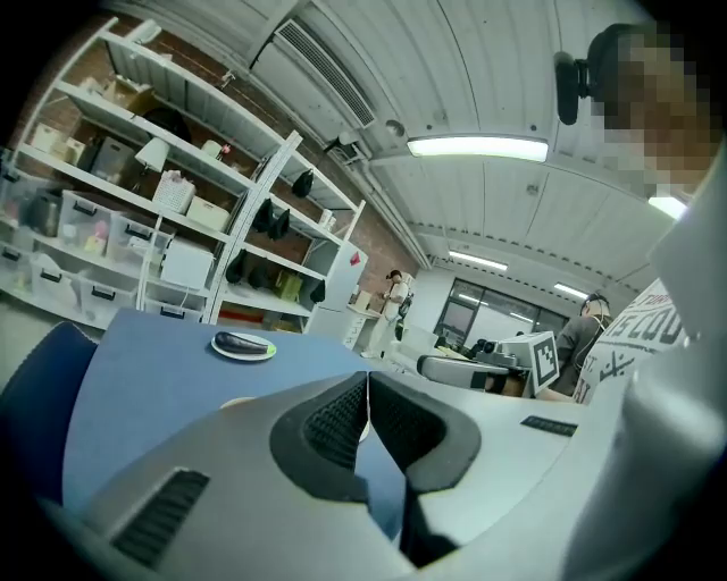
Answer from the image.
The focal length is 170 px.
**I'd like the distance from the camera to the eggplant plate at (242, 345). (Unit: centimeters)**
34.7 centimeters

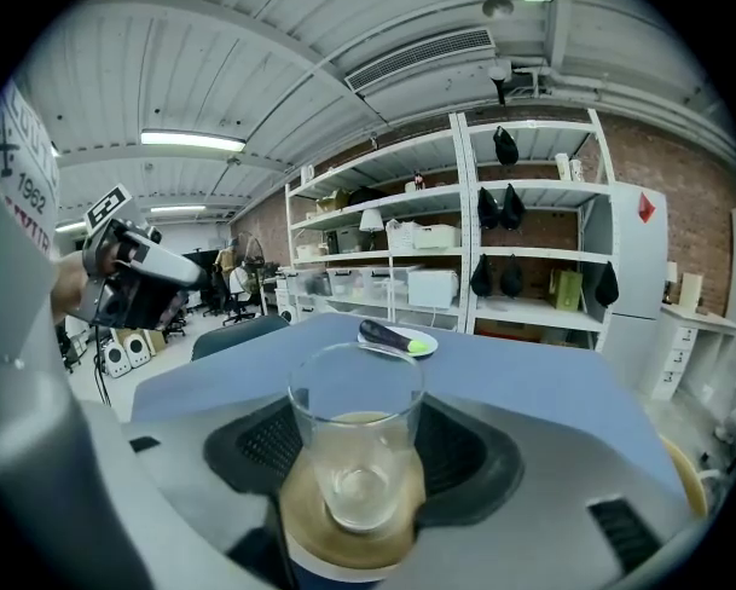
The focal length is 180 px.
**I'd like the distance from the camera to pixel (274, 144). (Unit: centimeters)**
206.9 centimeters

